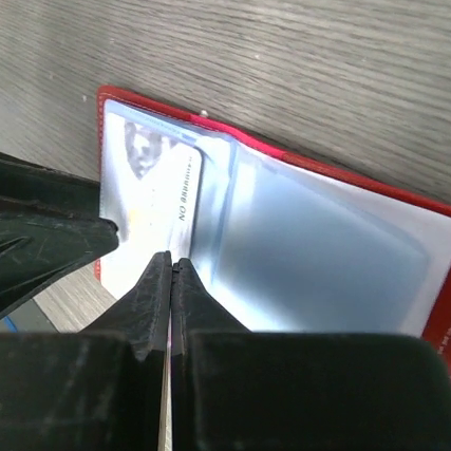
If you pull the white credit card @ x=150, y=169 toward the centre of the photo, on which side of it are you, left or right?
right
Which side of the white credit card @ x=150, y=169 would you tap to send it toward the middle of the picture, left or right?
left
